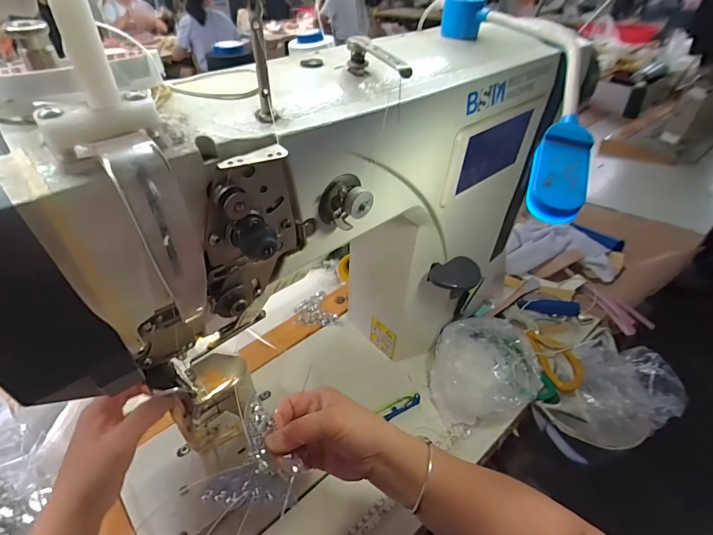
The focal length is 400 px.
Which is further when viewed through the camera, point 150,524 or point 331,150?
point 150,524

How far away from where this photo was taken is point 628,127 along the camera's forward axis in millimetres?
1335

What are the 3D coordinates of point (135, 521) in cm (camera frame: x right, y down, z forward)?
(-24.1, 27.8, 43.4)

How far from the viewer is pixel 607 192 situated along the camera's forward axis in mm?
1431

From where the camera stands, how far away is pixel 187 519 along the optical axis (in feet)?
1.418

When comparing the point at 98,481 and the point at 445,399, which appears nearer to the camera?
the point at 98,481

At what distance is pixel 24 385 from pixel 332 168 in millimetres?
217

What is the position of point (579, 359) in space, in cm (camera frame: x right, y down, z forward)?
(32.0, 13.2, 57.1)

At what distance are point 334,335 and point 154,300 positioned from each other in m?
0.403

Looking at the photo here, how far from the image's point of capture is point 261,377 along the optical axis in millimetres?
614

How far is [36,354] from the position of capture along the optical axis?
0.215m

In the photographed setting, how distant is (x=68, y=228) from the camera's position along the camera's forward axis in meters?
0.187

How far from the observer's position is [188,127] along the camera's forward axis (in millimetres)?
218

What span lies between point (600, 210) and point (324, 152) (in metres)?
0.870

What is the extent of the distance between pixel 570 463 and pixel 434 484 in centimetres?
36.1

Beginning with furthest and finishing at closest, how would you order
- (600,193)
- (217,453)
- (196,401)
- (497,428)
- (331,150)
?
(600,193) > (497,428) > (217,453) > (196,401) > (331,150)

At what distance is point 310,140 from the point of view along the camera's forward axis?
0.816ft

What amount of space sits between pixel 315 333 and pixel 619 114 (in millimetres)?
1428

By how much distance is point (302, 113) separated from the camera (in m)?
0.254

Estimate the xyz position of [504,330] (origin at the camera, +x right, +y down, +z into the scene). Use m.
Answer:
(0.201, 0.086, 0.542)

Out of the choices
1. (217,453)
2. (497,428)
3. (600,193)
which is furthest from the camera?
(600,193)

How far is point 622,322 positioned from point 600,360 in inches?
6.52

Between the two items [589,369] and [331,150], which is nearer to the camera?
[331,150]
